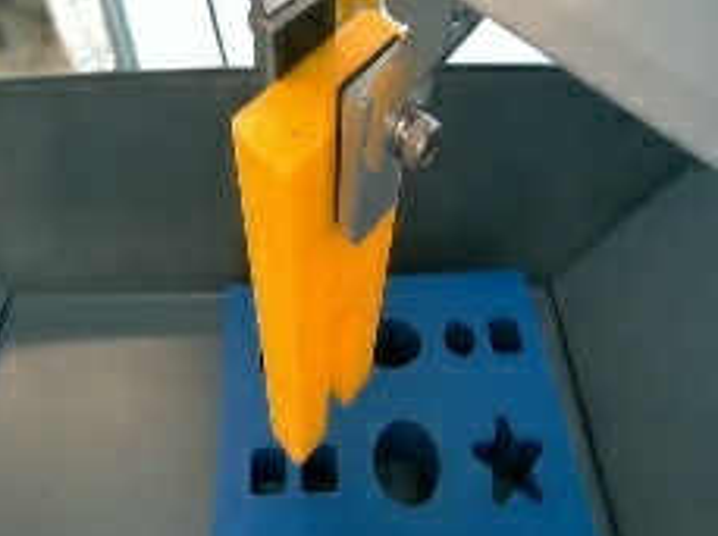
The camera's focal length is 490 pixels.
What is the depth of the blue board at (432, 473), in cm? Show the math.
True size ~ 22.6 cm
Opposite edges: (217, 473), (575, 473)
Apparent size = 575 - 217 = 358 px
Depth = focal length * true size / apparent size = 490 * 22.6 / 358 = 30.9 cm
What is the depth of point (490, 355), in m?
0.345
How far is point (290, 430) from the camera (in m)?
0.225
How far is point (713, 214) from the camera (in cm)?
33.8
